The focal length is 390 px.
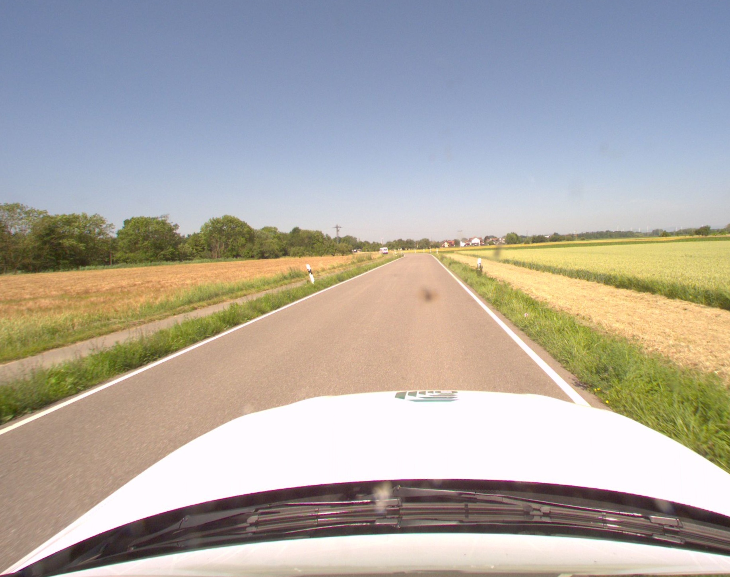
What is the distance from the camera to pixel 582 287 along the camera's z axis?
15693 millimetres

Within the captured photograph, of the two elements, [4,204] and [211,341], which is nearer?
[211,341]

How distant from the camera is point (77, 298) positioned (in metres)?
21.6

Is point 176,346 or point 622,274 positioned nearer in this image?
point 176,346

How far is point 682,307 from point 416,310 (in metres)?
7.84

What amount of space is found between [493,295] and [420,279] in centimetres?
791

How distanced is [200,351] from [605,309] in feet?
31.7

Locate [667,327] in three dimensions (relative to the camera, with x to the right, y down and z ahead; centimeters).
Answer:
(638, 84, 742)

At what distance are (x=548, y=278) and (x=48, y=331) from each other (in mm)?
20790

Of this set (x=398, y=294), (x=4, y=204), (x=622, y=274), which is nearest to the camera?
(x=398, y=294)

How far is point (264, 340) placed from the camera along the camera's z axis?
7.35m

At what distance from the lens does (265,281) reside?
926 inches

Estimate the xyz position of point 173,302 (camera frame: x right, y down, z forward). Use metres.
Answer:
(-6.84, 0.42, 15.44)

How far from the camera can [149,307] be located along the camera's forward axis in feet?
48.2

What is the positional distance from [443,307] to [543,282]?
33.5ft

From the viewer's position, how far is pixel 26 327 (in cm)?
1074

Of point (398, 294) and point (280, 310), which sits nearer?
point (280, 310)

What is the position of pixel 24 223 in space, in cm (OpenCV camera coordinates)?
(-6470, -1303, 8416)

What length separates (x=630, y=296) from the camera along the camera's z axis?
12.5 m

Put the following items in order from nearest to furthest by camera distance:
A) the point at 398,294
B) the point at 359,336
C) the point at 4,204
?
1. the point at 359,336
2. the point at 398,294
3. the point at 4,204

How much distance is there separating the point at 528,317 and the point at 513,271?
20355 millimetres

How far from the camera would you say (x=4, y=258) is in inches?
3482

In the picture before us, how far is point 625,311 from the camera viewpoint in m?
9.46
